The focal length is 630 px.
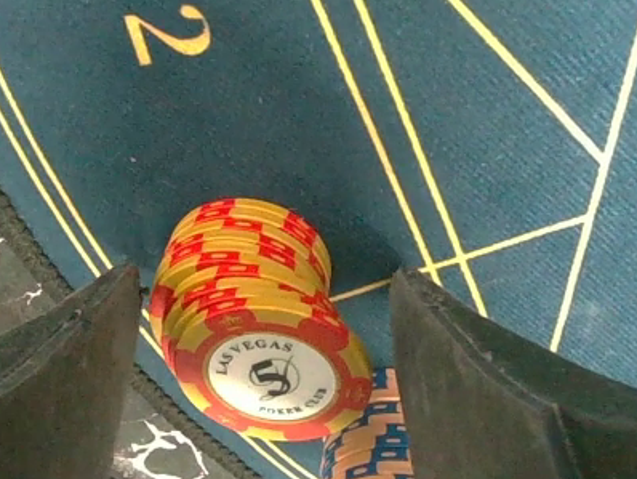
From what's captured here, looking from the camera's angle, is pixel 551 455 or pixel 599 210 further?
pixel 599 210

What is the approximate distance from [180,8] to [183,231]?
0.049m

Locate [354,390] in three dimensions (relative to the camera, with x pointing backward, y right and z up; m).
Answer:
(-0.126, 0.007, -0.029)

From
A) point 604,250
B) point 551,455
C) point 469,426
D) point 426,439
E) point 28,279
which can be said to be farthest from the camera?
point 28,279

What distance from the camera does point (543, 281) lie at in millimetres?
149

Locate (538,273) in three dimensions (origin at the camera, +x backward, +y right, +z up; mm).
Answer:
(-148, 50, -7)

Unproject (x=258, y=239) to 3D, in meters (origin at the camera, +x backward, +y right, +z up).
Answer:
(-0.133, -0.013, 0.000)

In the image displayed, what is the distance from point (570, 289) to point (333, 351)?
0.063m

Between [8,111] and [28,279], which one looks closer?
[8,111]

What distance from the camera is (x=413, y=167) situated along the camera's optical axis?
133 millimetres

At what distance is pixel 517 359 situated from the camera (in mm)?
93

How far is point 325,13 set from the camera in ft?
0.374

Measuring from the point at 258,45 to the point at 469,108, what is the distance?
43 millimetres

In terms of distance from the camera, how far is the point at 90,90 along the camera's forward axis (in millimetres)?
127

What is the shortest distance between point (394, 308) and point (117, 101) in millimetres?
76

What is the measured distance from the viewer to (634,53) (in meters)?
0.115

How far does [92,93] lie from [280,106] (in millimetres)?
40

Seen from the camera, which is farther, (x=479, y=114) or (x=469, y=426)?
(x=479, y=114)

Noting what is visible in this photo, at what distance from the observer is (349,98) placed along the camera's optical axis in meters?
0.124

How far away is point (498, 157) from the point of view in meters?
0.130

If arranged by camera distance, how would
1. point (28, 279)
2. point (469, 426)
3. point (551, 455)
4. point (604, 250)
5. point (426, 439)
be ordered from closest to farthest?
point (551, 455)
point (469, 426)
point (426, 439)
point (604, 250)
point (28, 279)

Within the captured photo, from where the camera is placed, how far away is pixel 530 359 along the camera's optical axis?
0.304 feet
